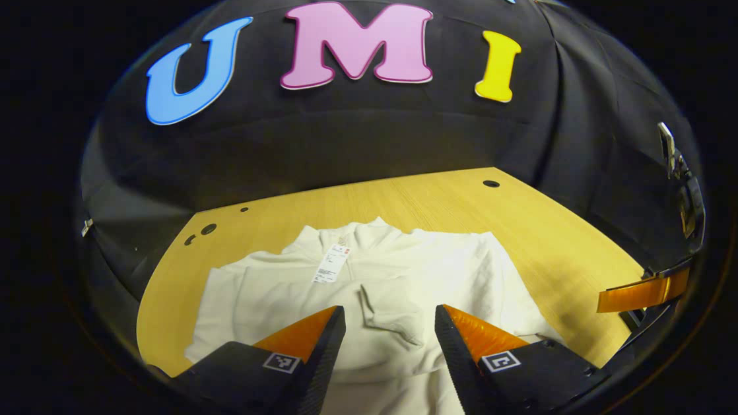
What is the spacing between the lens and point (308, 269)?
0.331 m

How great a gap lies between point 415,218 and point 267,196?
0.433 m

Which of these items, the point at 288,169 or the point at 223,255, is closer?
the point at 223,255

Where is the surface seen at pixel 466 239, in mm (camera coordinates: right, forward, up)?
(163, 324, -60)

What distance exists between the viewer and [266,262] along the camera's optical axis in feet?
1.128

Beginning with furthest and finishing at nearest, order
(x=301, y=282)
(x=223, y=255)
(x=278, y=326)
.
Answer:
(x=223, y=255)
(x=301, y=282)
(x=278, y=326)

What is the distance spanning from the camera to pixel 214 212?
1.804 feet

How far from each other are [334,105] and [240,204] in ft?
1.417

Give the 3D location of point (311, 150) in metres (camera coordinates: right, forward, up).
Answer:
(-0.148, 0.512, 0.167)

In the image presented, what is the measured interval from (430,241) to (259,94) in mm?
508

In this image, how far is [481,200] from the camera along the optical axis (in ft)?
1.552

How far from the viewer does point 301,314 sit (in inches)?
10.01

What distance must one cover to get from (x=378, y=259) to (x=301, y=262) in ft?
0.447

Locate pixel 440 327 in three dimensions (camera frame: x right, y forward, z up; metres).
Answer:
(0.044, 0.108, -0.086)

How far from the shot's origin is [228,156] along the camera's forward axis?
0.451 m

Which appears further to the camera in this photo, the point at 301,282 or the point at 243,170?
the point at 243,170

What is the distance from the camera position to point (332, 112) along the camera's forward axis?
1.476 ft

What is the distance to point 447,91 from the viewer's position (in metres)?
0.460

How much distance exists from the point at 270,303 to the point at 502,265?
1.159 feet

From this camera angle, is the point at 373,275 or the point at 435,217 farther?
the point at 435,217

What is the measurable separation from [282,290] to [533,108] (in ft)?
2.971

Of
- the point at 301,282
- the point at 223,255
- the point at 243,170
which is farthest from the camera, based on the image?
the point at 243,170

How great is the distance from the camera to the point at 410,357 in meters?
0.167
